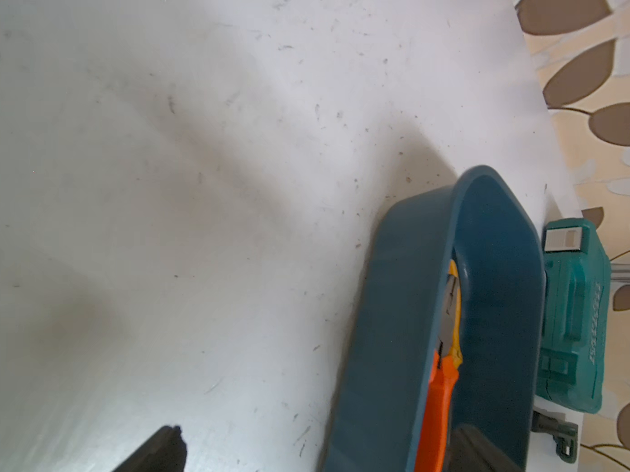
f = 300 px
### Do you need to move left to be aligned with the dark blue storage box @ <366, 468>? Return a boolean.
False

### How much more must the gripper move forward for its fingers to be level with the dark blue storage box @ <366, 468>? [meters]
0.032m

